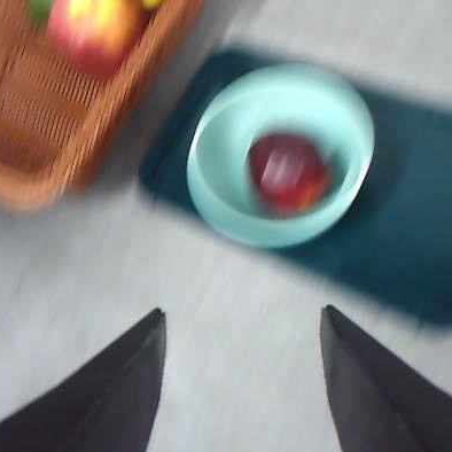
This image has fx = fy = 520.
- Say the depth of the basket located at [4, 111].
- Approx. 18.5 inches.
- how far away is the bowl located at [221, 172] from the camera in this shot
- Approx. 14.6 inches.
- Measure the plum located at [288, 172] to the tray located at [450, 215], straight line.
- Approx. 4.6 inches.
